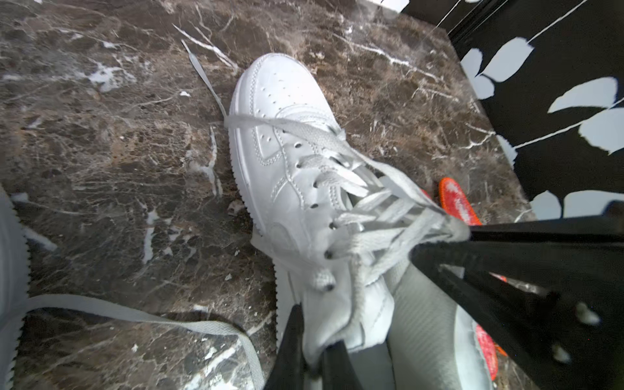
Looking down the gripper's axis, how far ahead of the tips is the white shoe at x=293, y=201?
Approximately 43 millimeters.

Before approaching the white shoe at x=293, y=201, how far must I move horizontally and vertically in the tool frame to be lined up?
7 millimeters to the left / 28 millimeters up.

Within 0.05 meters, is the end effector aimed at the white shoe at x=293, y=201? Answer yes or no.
yes

